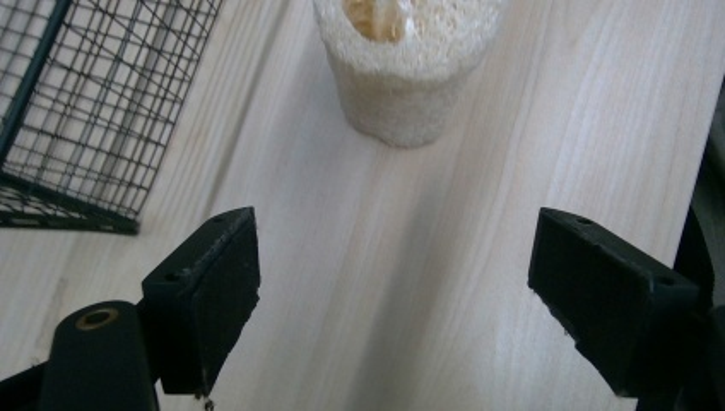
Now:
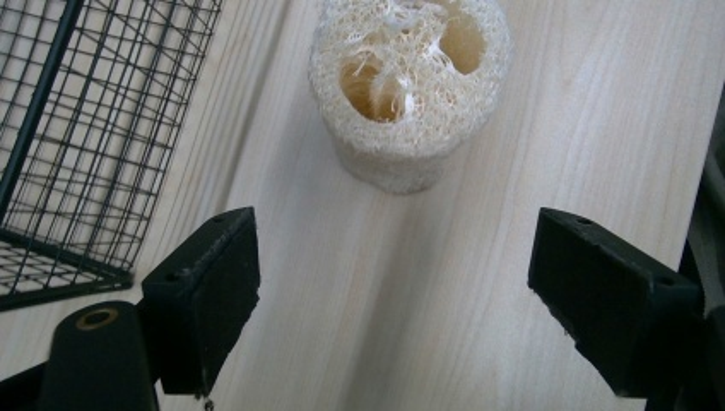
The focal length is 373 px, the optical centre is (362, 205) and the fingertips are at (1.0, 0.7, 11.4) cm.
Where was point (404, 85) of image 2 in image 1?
[405, 9]
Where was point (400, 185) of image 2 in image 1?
[403, 135]
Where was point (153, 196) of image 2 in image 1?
[161, 146]
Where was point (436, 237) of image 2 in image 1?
[437, 194]
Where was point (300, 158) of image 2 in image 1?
[305, 113]
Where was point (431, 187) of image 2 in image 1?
[434, 142]
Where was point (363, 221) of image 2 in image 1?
[365, 175]
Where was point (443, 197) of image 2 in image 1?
[445, 154]
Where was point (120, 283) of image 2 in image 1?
[126, 229]
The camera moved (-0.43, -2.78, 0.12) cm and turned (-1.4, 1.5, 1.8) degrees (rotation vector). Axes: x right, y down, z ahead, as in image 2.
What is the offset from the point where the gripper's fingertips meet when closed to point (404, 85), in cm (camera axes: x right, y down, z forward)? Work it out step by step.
In image 1: (405, 9)
Lens distortion: small
With the camera's turn undone = (405, 9) rotated by (1.4, -1.5, -1.8) degrees = (389, -3)
Disparity in y = -3 - 85 = -88 px
Pixels from centre = -3 - 205 = -208 px
Depth = (focal length × move down - pixels from centre × move ahead) / disparity = (373 × (-2.78) - (-208) × 0.12) / (-88) = (-1036.94 - (-24.96)) / (-88) = -1011.98 / (-88) = 11.5 cm
Right of the camera = (x - centre x) × depth / focal length = (404 - 362) × 11.5 / 373 = 1.3 cm
Down from the camera = (y - centre y) × depth / focal length = (85 - 205) × 11.5 / 373 = -3.7 cm
Offset = (right, down, depth) - fingertips = (1.3, -3.7, 11.5) - (1.0, 0.7, 11.4) = (0.3, -4.4, 0.1) cm
Between the fingers? no
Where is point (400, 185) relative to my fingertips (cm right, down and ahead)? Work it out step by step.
In image 1: (403, 135)
Lens distortion: small
With the camera's turn undone = (403, 135) rotated by (1.4, -1.5, -1.8) degrees = (391, 125)
Disparity in y = 125 - 185 = -60 px
Pixels from centre = 125 - 205 = -80 px
Depth = (focal length × move down - pixels from centre × move ahead) / disparity = (373 × (-2.78) - (-80) × 0.12) / (-60) = (-1036.94 - (-9.6)) / (-60) = -1027.34 / (-60) = 17.1 cm
Right of the camera = (x - centre x) × depth / focal length = (400 - 362) × 17.1 / 373 = 1.7 cm
Down from the camera = (y - centre y) × depth / focal length = (185 - 205) × 17.1 / 373 = -0.9 cm
Offset = (right, down, depth) - fingertips = (1.7, -0.9, 17.1) - (1.0, 0.7, 11.4) = (0.7, -1.6, 5.7) cm
Between the fingers? no
